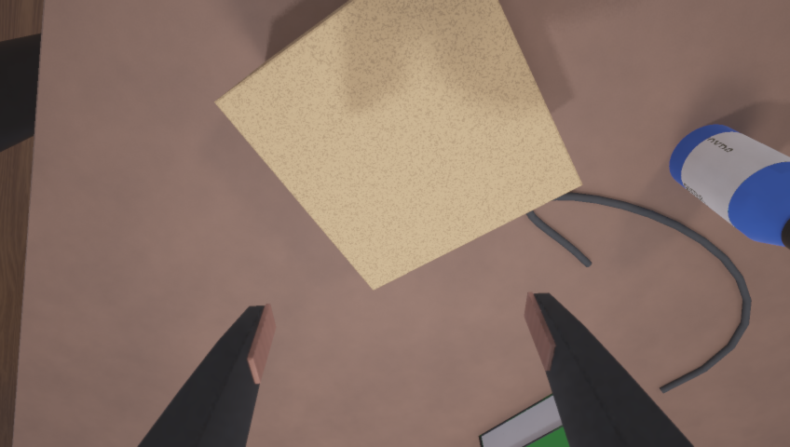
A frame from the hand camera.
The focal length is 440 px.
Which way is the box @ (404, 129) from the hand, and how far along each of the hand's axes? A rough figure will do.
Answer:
0 inches to the right / 0 inches up / 4 inches forward
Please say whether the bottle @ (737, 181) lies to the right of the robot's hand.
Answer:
yes
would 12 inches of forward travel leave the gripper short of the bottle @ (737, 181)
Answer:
no
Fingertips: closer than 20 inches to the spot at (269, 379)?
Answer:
yes
